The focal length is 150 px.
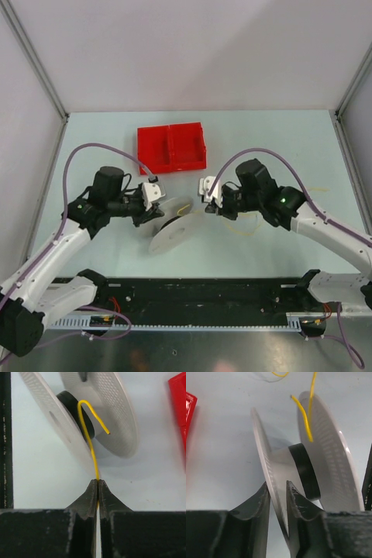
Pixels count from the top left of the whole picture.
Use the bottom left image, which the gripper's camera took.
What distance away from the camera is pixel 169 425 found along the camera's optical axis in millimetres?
372

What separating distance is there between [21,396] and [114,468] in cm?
25.2

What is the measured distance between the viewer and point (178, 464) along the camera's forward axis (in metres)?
0.36

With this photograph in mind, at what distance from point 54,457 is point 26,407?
0.403 feet

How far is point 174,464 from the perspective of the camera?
36.2cm

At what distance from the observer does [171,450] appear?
0.36m

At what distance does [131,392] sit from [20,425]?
10.58 inches

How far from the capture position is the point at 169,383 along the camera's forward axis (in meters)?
0.36

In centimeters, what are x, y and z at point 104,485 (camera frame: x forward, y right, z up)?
(12.5, 0.9, -1.7)

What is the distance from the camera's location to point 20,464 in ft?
1.03

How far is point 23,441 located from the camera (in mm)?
318

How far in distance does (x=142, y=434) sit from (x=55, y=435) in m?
0.20

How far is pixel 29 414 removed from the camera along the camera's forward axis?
0.33 meters

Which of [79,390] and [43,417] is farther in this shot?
[43,417]

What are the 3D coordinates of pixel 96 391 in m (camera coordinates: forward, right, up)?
(0.186, 0.005, 0.090)

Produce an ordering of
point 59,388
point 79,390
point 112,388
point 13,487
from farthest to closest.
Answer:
point 59,388
point 13,487
point 79,390
point 112,388

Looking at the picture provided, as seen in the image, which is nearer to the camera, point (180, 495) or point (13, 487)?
point (13, 487)

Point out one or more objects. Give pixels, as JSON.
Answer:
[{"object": "black hub", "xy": [64, 399]}, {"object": "yellow wire", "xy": [87, 434]}]
